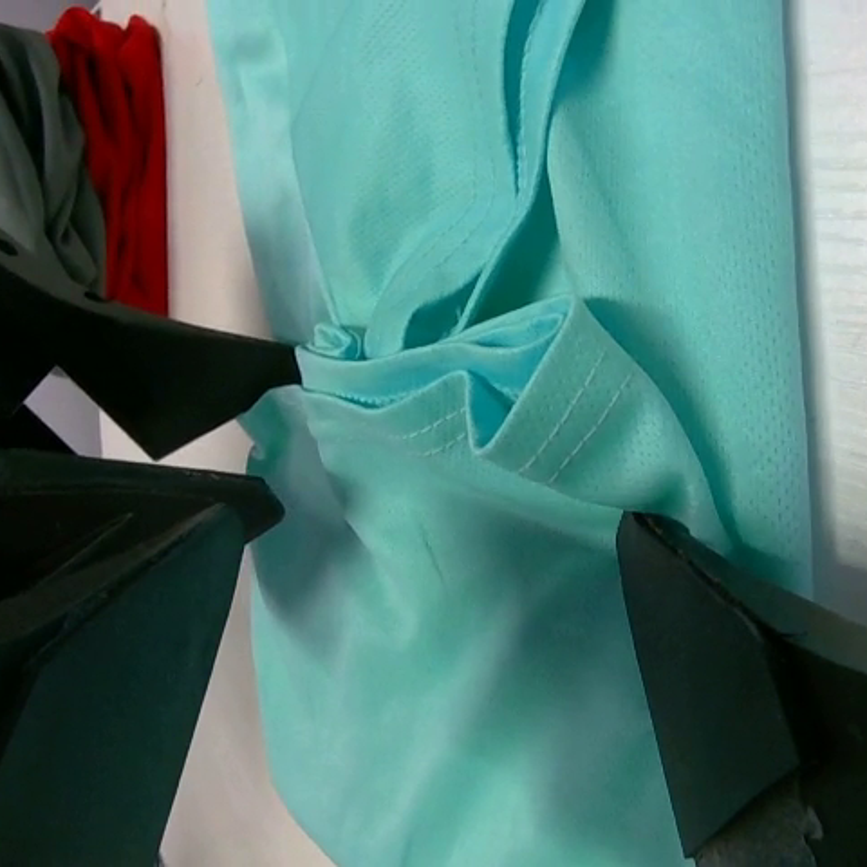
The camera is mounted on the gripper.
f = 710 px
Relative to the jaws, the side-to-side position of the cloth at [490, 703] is 1.4 centimeters right.
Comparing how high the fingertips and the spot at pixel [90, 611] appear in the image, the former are higher.
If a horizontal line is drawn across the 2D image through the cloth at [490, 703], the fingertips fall above it.
